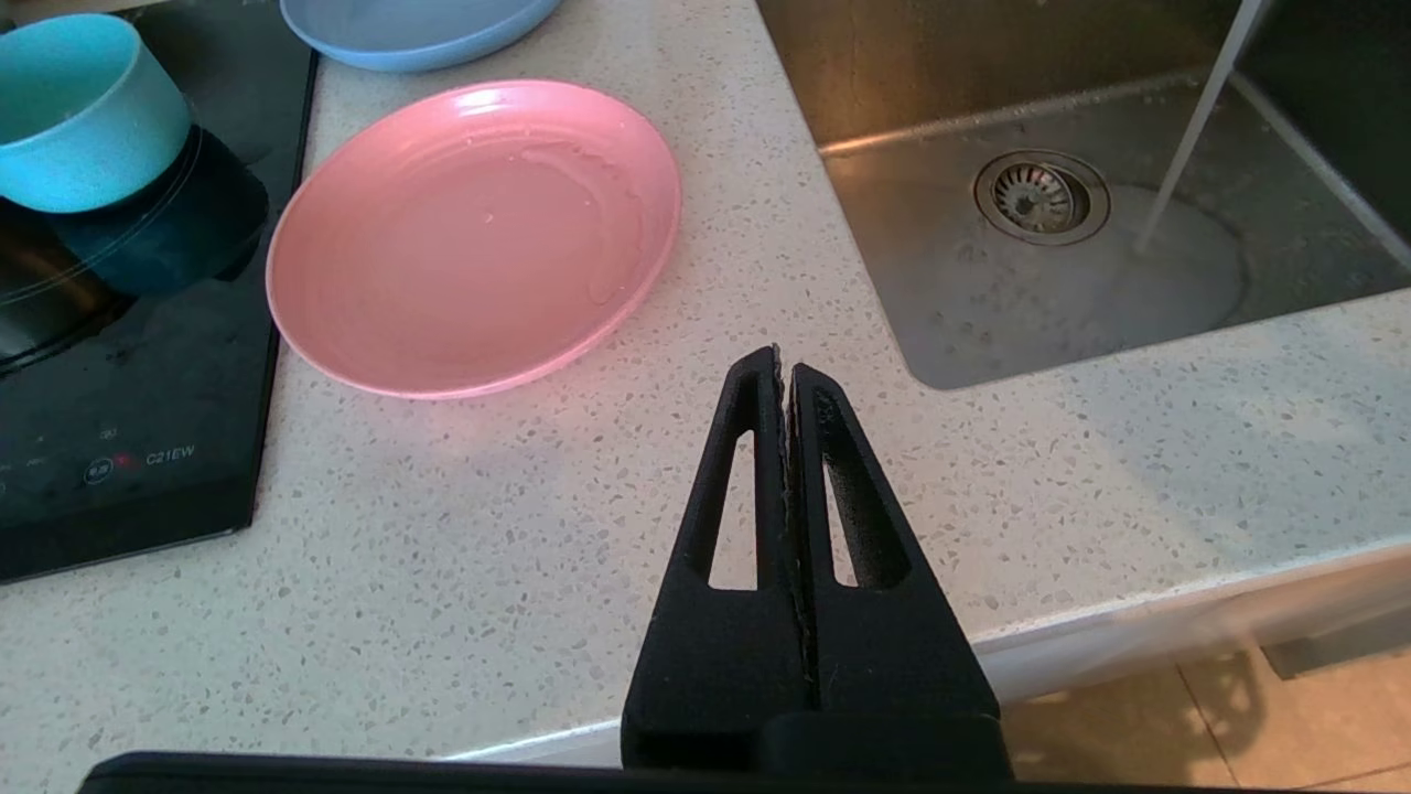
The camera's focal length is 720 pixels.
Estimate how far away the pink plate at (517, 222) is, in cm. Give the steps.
Actual size ≈ 19.8 cm
Opposite edges: (277, 326), (672, 156)
Size in pixels = √((672 − 277)² + (326 − 156)²) = 430 px
Depth = focal length × actual size / size in pixels = 720 × 19.8 / 430 = 33.2 cm
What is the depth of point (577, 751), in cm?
26.0
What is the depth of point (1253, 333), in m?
0.31
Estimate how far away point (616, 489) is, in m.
0.30
